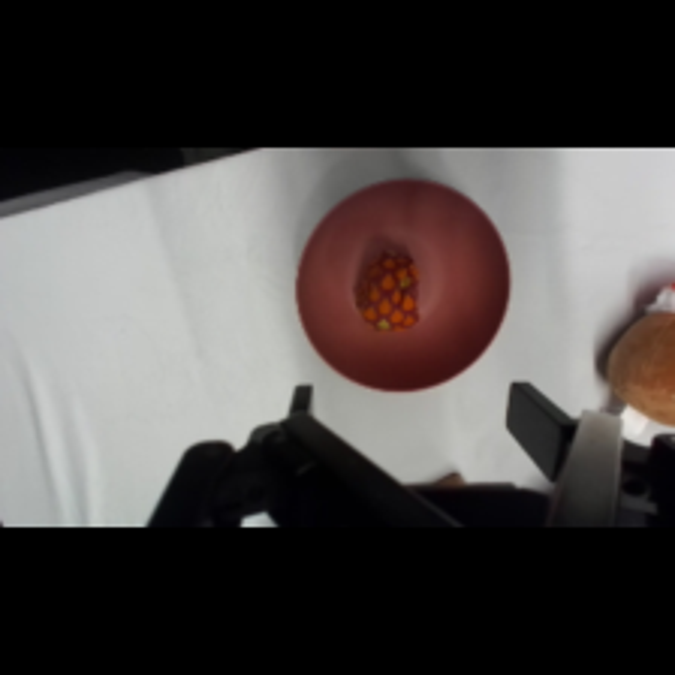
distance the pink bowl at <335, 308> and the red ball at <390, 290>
Approximately 6.6 cm.
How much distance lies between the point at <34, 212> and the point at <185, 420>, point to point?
That's roughly 24.9 cm.
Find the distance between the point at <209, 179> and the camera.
Around 33.5 cm.
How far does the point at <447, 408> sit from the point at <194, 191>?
roughly 32.7 cm
